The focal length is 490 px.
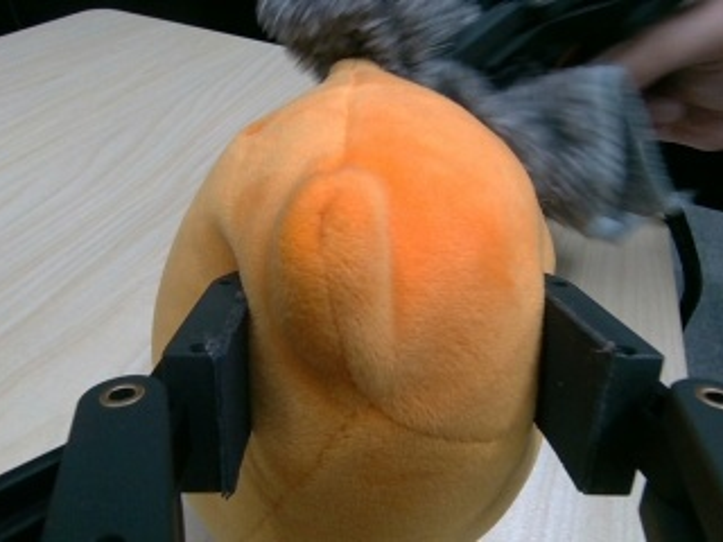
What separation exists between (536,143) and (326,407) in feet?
0.36

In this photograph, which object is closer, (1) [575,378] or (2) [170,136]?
(1) [575,378]

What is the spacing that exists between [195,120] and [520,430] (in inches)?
13.80

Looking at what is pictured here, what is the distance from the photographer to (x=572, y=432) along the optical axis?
8.0cm

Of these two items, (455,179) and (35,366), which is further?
(35,366)

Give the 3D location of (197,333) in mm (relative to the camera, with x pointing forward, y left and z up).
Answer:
(74, 25, -9)

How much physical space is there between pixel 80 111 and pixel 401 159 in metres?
0.37

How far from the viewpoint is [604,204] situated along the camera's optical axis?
15.0 centimetres

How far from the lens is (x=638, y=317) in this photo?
10.21 inches

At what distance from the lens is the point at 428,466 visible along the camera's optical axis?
0.08 m

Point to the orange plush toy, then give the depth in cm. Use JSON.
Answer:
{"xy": [373, 281], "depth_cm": 7.4}

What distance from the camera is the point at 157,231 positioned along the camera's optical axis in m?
0.27

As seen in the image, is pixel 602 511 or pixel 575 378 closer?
pixel 575 378

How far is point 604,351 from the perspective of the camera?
0.239ft

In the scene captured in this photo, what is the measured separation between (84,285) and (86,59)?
0.31 meters

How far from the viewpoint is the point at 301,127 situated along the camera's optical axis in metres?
0.09

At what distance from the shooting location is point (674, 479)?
0.218ft

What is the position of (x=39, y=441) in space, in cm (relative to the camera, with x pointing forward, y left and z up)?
(17.8, 12.1, -6.4)
